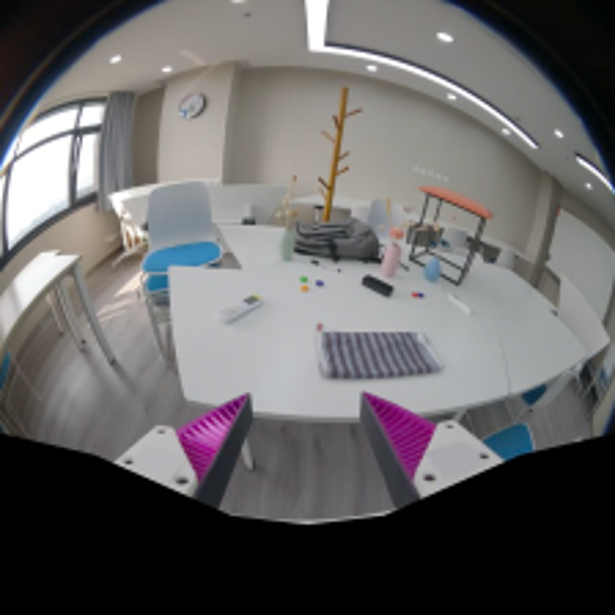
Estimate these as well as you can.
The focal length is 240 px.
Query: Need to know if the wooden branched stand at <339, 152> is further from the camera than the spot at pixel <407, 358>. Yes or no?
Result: Yes
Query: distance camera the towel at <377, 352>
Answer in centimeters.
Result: 63.2
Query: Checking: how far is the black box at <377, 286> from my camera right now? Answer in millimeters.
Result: 924
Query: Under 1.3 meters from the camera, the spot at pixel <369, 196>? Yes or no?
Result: No
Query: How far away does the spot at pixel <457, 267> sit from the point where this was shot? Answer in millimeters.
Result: 1351
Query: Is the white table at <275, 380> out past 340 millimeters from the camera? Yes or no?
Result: Yes
